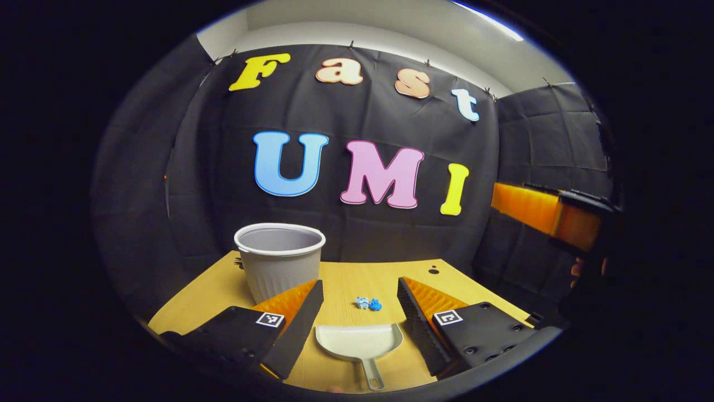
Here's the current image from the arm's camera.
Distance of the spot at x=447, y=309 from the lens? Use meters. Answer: 0.068
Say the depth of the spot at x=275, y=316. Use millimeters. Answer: 62
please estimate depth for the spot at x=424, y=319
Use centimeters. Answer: 6.4
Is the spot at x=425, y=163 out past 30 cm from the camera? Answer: yes
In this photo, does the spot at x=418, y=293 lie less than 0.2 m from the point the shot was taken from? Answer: yes
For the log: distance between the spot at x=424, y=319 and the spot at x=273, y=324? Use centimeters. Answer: 6.9
